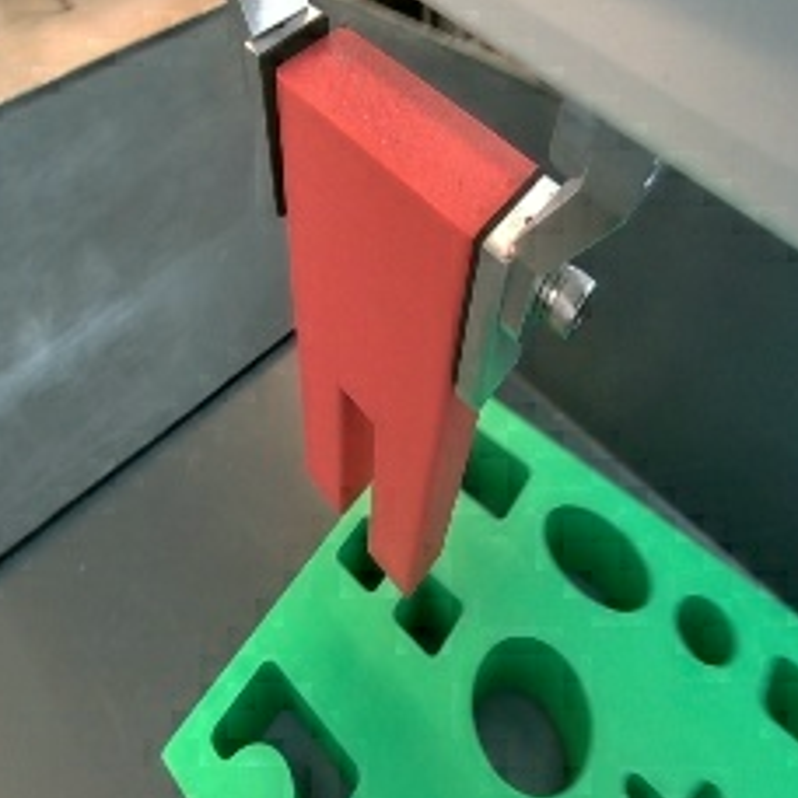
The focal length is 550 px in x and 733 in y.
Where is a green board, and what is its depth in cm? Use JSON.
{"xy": [663, 684], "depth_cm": 24.7}
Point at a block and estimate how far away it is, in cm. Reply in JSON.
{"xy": [393, 190], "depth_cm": 11.8}
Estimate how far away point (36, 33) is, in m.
2.714
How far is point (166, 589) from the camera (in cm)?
34.3
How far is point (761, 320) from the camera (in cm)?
28.7
